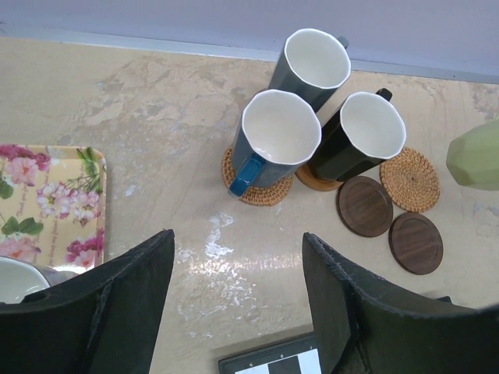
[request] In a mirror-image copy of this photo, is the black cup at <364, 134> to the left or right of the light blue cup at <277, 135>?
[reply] left
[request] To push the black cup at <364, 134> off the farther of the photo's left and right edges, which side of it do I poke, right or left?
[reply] right
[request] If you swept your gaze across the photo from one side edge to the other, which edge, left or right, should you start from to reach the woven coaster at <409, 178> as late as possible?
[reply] left
